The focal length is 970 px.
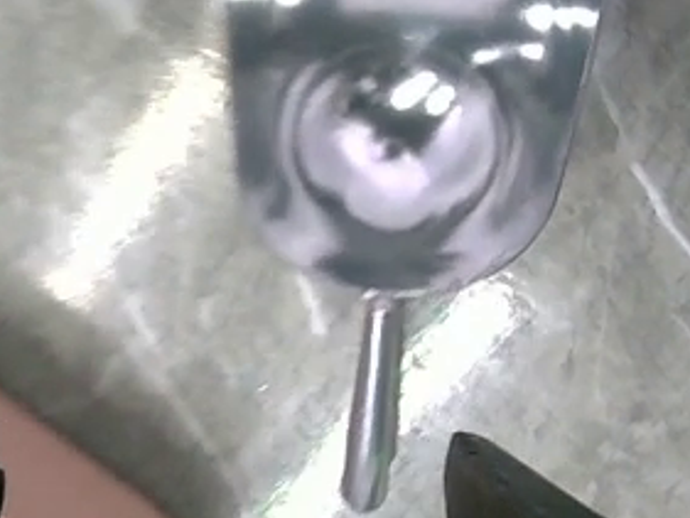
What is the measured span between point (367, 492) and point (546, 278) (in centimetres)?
7.1

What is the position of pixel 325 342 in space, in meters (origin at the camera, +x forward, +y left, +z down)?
(0.232, 0.005, 0.020)

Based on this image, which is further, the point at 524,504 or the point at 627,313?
the point at 627,313

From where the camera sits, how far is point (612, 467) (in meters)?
0.233

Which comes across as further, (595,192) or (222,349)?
(222,349)

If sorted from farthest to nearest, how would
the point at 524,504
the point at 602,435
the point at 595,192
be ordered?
the point at 602,435
the point at 595,192
the point at 524,504

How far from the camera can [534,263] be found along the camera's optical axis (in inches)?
8.55

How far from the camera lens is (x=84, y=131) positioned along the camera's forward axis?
0.726 feet

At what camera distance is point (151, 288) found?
233 mm

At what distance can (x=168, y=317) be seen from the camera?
23.5 centimetres

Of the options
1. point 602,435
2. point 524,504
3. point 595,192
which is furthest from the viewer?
point 602,435

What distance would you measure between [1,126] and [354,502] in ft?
0.419

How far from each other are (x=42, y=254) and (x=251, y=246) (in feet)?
0.176

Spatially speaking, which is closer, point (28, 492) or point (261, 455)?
point (28, 492)

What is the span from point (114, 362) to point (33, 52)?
78 millimetres

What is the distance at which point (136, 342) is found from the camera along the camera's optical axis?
0.786 ft

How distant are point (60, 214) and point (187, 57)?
0.051 metres

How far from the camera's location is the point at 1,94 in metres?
0.221

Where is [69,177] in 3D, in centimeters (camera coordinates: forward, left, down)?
(22.6, 6.5, -1.9)

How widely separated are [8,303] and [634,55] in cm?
15.7

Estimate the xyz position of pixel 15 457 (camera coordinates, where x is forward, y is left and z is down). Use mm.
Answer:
(228, 81, 49)

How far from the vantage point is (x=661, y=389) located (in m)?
0.224

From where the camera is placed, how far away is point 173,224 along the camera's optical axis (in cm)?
22.6
